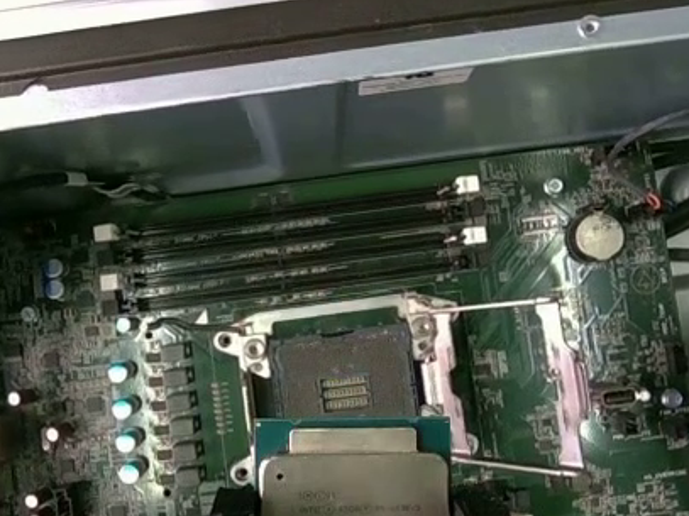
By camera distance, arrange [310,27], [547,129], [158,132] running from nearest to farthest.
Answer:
1. [310,27]
2. [158,132]
3. [547,129]

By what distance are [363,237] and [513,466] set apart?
11.3 centimetres

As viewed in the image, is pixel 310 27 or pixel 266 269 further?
pixel 266 269

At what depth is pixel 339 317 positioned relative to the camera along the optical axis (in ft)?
0.922

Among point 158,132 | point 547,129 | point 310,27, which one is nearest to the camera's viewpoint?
point 310,27

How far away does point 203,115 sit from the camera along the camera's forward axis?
181 mm

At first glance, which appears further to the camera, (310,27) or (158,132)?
(158,132)

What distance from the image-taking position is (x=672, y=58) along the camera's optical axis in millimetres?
178

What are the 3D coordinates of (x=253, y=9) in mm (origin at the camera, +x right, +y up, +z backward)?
(-19, 51, -137)

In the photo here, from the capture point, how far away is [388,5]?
138mm

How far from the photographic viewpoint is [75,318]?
0.280 metres

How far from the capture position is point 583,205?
0.946 feet

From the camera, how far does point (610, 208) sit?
287 mm

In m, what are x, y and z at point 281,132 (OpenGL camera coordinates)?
(-0.020, 0.039, -0.206)

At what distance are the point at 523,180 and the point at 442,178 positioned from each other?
0.115ft

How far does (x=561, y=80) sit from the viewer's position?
0.188 m

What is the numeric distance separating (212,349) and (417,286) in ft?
0.295

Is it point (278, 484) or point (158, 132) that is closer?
point (278, 484)

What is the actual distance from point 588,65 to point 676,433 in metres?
0.173

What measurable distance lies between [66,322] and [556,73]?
215mm

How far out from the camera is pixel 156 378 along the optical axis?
277 mm

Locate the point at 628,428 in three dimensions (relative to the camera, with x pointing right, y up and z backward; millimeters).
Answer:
(116, -70, -278)

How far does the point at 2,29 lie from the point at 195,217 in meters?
0.136
